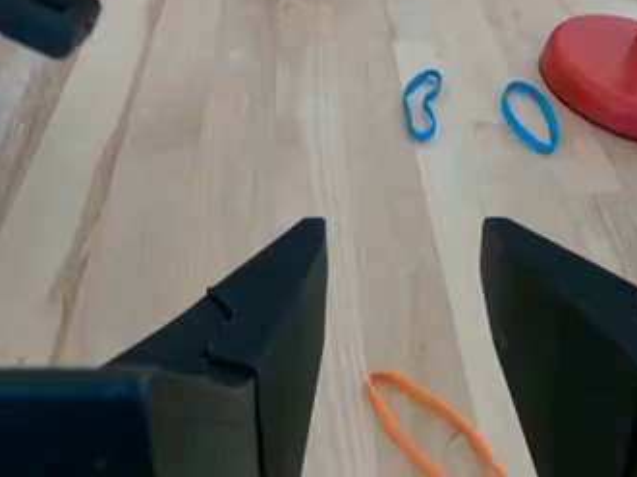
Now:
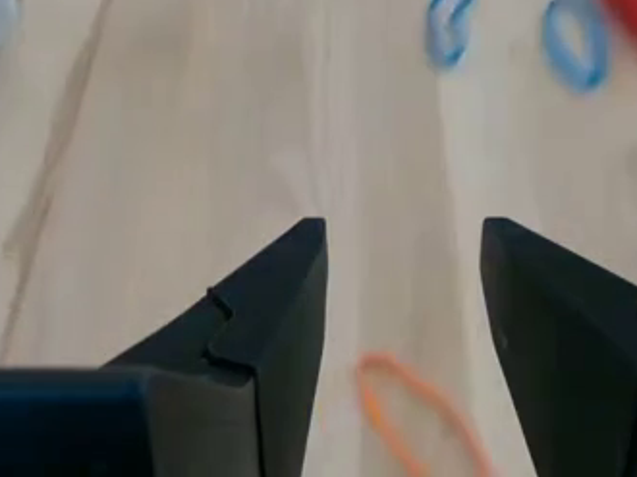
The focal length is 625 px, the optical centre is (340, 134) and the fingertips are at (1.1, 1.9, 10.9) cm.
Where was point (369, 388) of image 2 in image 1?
[380, 402]
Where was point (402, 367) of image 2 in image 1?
[409, 382]
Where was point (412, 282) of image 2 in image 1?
[409, 312]
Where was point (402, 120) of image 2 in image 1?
[388, 183]
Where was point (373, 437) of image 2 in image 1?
[389, 444]
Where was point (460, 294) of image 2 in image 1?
[454, 324]
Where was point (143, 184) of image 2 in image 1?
[168, 242]
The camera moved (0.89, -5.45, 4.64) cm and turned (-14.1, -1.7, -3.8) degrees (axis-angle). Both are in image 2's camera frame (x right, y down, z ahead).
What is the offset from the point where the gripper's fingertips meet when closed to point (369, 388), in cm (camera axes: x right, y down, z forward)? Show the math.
Match in image 1: (380, 402)
Lens distortion: small
With the camera's turn undone = (380, 402) rotated by (14.1, 1.7, 3.8) degrees = (384, 237)
Disparity in y = 237 - 388 = -151 px
Pixels from centre = 237 - 134 = 103 px
Depth = (focal length · move down - pixels from centre · move ahead) / disparity = (625 · (-5.45) - 103 · 4.64) / (-151) = (-3406.25 - 477.92) / (-151) = -3884.17 / (-151) = 25.7 cm
Right of the camera = (x - centre x) · depth / focal length = (369 - 340) · 25.7 / 625 = 1.2 cm
Down from the camera = (y - centre y) · depth / focal length = (388 - 134) · 25.7 / 625 = 10.4 cm
Offset = (right, down, depth) - fingertips = (1.2, 10.4, 25.7) - (1.1, 1.9, 10.9) = (0.1, 8.5, 14.8) cm
Would closing now pinch that exact spot? no
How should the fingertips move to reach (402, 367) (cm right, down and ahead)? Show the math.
Match in image 1: (409, 382)
Lens distortion: small
With the camera's turn undone = (409, 382) rotated by (14.1, 1.7, 3.8) degrees = (412, 222)
Disparity in y = 222 - 367 = -145 px
Pixels from centre = 222 - 134 = 88 px
Depth = (focal length · move down - pixels from centre · move ahead) / disparity = (625 · (-5.45) - 88 · 4.64) / (-145) = (-3406.25 - 408.32) / (-145) = -3814.57 / (-145) = 26.3 cm
Right of the camera = (x - centre x) · depth / focal length = (402 - 340) · 26.3 / 625 = 2.6 cm
Down from the camera = (y - centre y) · depth / focal length = (367 - 134) · 26.3 / 625 = 9.8 cm
Offset = (right, down, depth) - fingertips = (2.6, 9.8, 26.3) - (1.1, 1.9, 10.9) = (1.5, 7.9, 15.4) cm
Would closing now pinch that exact spot? no
